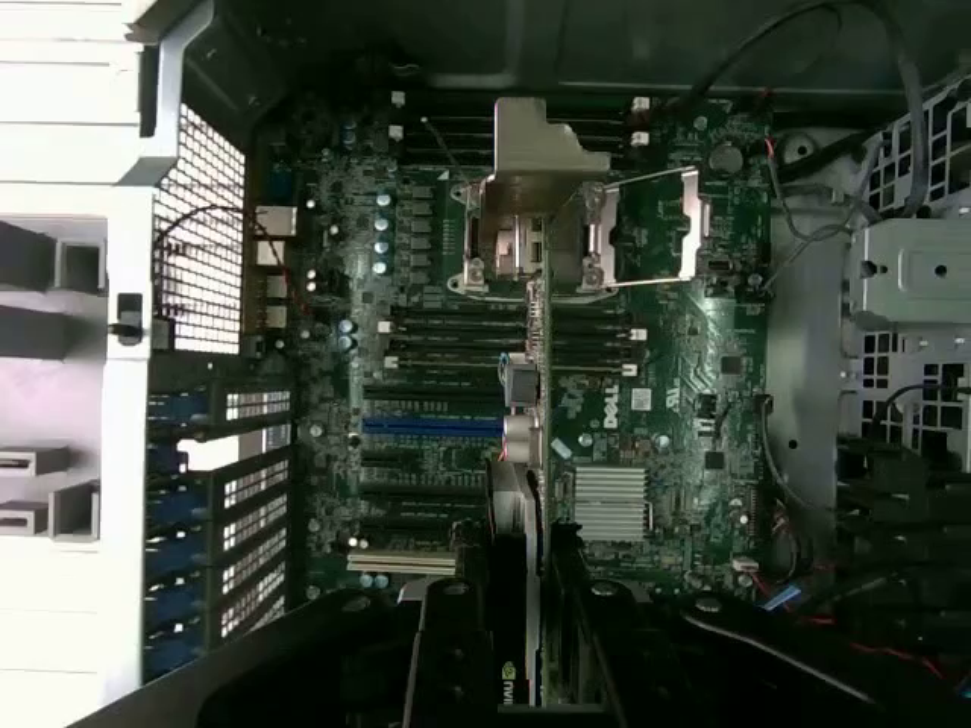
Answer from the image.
Not the length, the width: how wide is the heatsink at pixel (612, 502)? (Unit: centimetres) A rough figure will do.
4 centimeters.

Estimate the true distance between the heatsink at pixel (612, 502) and the motherboard at pixel (668, 395). (Unit: centimetres) A rough figure will do.
7 centimeters.

What depth would a depth sensor at the camera report for the motherboard at pixel (668, 395)? (Unit: centimetres) A rough figure will do.
36 centimeters.

